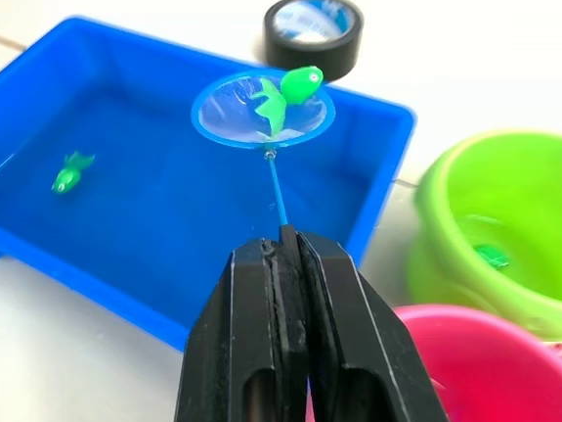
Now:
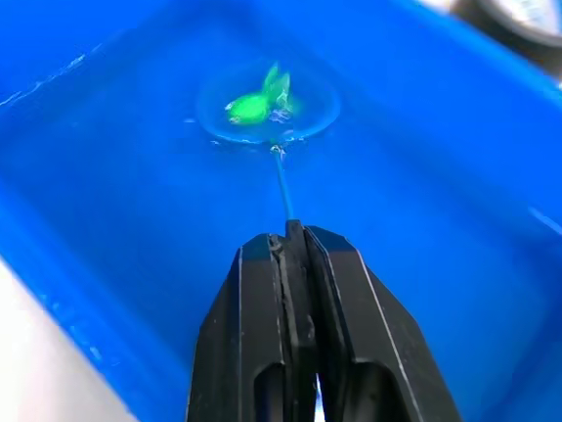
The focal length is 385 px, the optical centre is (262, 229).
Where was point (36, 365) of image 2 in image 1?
[60, 345]
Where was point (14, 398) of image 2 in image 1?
[51, 368]
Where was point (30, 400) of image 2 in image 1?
[62, 366]
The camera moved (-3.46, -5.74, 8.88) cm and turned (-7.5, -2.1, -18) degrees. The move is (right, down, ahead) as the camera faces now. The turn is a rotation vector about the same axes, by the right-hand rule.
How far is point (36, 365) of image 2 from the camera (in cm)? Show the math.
Same point in image 1: (60, 345)
Lens distortion: small
Corrected for the turn = (60, 345) rotated by (7.5, 2.1, 18) degrees = (64, 228)
Disparity in y = 228 - 365 = -137 px
Pixels from centre = 228 - 229 = -1 px
Depth = (focal length · move down - pixels from centre · move ahead) / disparity = (385 · (-5.74) - (-1) · 8.88) / (-137) = (-2209.9 - (-8.88)) / (-137) = -2201.02 / (-137) = 16.1 cm
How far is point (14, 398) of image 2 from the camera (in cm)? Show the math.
Same point in image 1: (51, 368)
Lens distortion: small
Corrected for the turn = (51, 368) rotated by (7.5, 2.1, 18) degrees = (51, 246)
Disparity in y = 246 - 398 = -152 px
Pixels from centre = 246 - 229 = 17 px
Depth = (focal length · move down - pixels from centre · move ahead) / disparity = (385 · (-5.74) - 17 · 8.88) / (-152) = (-2209.9 - 150.96) / (-152) = -2360.86 / (-152) = 15.5 cm
